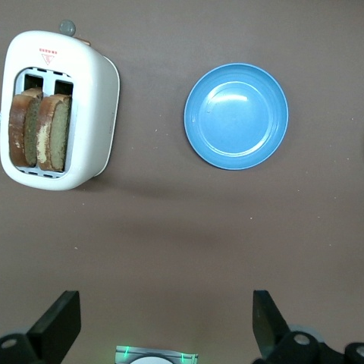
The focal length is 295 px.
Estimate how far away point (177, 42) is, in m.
0.54
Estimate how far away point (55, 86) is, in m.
0.41
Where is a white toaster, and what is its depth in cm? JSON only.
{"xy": [93, 98], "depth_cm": 41.4}
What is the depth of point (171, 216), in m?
0.62
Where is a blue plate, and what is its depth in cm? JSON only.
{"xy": [236, 116], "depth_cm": 57.2}
